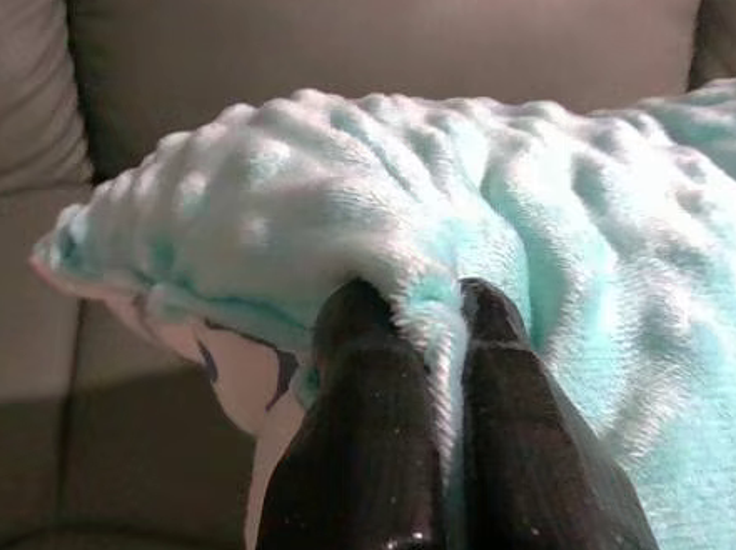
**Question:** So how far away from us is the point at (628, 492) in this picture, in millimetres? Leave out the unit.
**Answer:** 66

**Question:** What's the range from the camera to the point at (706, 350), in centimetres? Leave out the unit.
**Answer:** 11.2

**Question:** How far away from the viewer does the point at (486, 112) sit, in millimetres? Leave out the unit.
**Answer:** 165

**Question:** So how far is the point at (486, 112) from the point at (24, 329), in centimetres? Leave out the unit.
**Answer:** 41.7

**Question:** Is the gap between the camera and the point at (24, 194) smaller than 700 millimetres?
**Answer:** Yes.

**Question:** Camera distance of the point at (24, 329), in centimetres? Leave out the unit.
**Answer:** 47.5

